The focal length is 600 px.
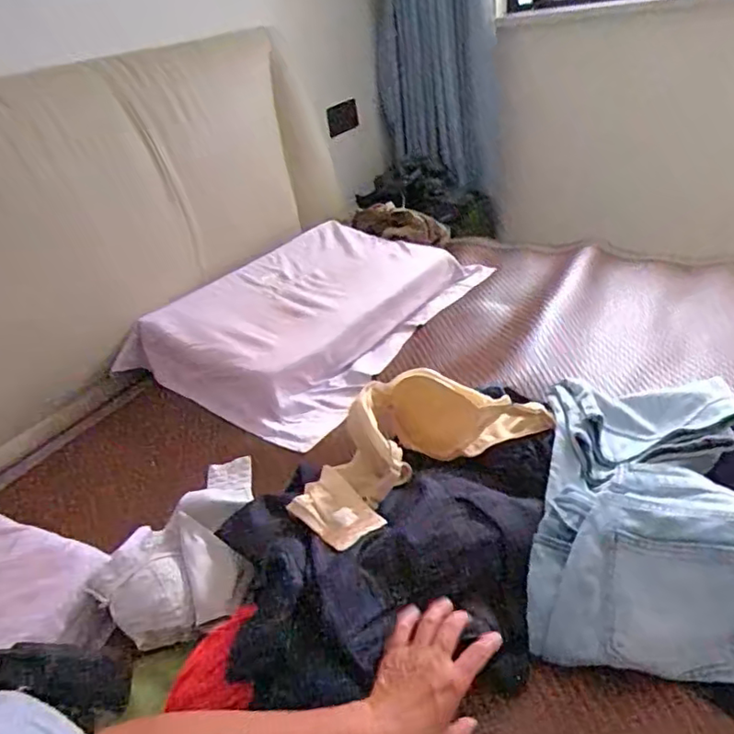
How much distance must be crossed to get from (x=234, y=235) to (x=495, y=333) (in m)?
0.733

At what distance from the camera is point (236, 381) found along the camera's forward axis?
3.523 feet

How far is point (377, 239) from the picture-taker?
148.5cm

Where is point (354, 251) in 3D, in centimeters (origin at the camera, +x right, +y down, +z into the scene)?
(-2.9, -27.0, 140.5)

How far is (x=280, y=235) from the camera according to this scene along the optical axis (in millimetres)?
1521

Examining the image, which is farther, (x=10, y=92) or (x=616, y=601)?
(x=10, y=92)

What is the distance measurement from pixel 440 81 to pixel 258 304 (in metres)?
1.367

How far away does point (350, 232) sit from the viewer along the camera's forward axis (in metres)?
1.482

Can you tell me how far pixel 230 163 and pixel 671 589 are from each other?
1.218m

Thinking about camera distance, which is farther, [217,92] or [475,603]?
[217,92]

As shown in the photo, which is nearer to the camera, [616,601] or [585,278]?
[616,601]

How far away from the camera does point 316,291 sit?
4.225 feet

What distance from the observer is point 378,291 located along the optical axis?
1236 mm

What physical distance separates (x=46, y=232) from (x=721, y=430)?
1.357 meters

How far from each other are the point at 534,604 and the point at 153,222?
1252 millimetres

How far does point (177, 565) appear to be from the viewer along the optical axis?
0.695 meters

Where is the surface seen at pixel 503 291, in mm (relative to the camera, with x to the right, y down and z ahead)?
(302, -168, 1336)

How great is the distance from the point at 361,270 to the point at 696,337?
2.222 feet

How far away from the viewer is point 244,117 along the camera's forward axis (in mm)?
1288

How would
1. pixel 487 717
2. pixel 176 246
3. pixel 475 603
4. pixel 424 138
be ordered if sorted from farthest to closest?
pixel 424 138, pixel 176 246, pixel 475 603, pixel 487 717

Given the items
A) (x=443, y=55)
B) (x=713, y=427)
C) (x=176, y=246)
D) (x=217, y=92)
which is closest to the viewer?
(x=713, y=427)

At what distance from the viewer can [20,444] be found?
3.322ft

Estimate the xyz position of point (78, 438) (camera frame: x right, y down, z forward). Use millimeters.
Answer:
(-489, 121, 1016)
